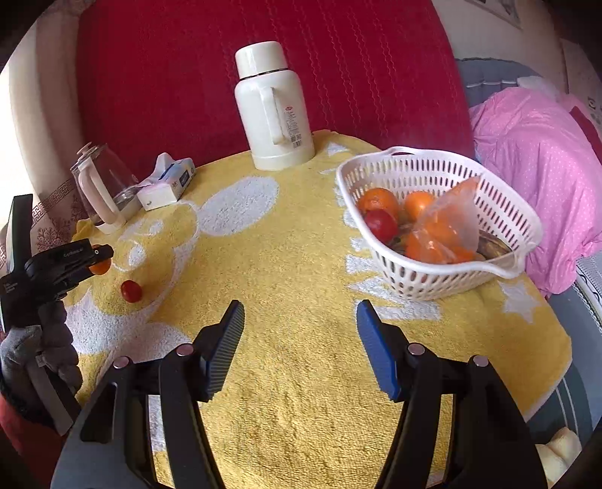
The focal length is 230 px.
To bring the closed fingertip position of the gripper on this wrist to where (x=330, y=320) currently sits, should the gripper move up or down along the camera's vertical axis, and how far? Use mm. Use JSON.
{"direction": "down", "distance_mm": 21}

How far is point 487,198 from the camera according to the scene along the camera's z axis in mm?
175

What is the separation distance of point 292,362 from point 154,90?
3.277 ft

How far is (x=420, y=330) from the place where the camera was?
14.7 cm

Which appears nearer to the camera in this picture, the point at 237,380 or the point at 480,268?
the point at 480,268

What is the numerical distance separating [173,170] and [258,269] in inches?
13.51

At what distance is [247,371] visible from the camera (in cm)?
15.1

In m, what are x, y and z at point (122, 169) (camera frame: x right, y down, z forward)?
(-0.397, -0.175, 0.390)

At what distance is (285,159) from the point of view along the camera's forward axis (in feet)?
1.308

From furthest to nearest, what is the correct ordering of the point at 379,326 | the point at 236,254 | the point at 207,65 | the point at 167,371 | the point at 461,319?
the point at 207,65 > the point at 236,254 > the point at 461,319 > the point at 379,326 > the point at 167,371

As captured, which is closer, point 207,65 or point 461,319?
point 461,319

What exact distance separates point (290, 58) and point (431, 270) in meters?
0.883

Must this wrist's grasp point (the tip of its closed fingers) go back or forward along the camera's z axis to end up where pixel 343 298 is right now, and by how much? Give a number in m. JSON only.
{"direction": "forward", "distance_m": 0.055}

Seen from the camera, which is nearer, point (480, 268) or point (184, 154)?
point (480, 268)

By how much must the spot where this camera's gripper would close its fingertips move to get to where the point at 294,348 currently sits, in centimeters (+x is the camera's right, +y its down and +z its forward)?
(-0.4, 3.9, 3.1)

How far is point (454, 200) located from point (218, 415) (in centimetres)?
22.4

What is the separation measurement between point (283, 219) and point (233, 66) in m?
0.744

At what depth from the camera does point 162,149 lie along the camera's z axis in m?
0.732

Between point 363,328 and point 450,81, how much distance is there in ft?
3.747

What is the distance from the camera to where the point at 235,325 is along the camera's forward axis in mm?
101

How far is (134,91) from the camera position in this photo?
592 millimetres

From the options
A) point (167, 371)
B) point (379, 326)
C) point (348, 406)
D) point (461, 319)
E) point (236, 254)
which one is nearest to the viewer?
point (167, 371)

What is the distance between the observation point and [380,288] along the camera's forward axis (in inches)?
7.27

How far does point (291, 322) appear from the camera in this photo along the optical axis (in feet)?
0.586

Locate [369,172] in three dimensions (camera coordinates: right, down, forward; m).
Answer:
(0.074, -0.077, 0.224)

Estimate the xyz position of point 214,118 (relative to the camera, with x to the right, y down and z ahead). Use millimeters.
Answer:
(-305, -466, 708)

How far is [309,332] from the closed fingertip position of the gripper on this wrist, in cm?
4.9
